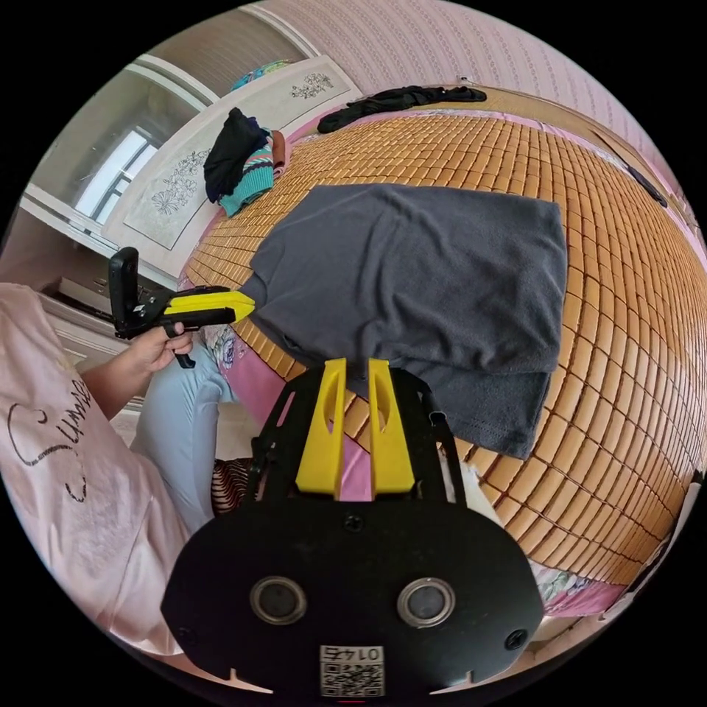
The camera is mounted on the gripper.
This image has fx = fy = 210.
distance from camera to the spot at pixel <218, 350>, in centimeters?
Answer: Approx. 36.9 cm.
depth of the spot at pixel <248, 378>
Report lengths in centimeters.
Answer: Approx. 30.0 cm.
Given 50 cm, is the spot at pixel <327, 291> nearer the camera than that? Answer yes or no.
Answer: Yes.
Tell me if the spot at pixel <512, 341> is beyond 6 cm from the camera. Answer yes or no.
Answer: Yes.
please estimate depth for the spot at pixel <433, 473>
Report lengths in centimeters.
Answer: Approx. 6.0 cm.
